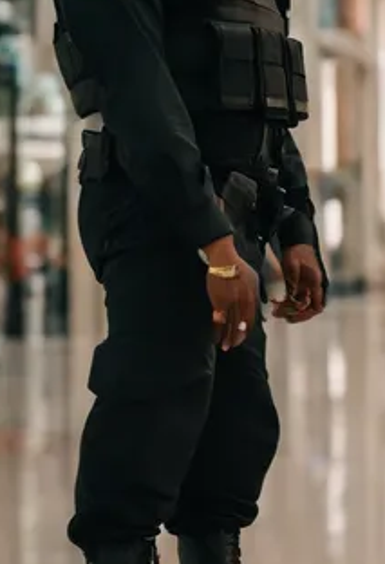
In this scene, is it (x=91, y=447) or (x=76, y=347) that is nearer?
(x=91, y=447)

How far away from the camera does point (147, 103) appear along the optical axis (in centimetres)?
309

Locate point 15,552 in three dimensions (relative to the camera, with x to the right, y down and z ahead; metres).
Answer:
(-0.47, 0.71, 5.43)

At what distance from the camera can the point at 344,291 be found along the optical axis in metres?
31.8

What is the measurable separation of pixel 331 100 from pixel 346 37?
1084 millimetres

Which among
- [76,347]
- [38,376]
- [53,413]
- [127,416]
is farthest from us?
[76,347]

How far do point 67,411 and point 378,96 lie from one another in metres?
24.3

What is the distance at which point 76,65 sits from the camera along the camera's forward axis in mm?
3264

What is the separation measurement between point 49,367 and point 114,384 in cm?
1119

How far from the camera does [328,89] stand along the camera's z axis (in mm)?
31733

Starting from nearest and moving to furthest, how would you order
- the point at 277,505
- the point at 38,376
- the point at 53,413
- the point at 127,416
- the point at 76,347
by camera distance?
1. the point at 127,416
2. the point at 277,505
3. the point at 53,413
4. the point at 38,376
5. the point at 76,347

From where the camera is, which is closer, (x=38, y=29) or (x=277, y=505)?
(x=277, y=505)

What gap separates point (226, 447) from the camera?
3.42 metres

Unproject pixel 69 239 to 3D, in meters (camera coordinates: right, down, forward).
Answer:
(-1.16, -0.40, 19.30)

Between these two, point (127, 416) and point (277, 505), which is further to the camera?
point (277, 505)

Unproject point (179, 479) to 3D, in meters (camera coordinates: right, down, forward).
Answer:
(-0.02, 0.31, 3.26)

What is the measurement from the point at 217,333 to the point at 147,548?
44 cm

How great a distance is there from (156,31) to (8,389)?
9110 millimetres

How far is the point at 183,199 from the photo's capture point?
3.07 metres

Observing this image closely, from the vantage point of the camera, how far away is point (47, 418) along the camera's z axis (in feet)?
32.4

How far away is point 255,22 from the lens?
330cm

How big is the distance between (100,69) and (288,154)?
1.59 feet

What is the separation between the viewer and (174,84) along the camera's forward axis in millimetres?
3186
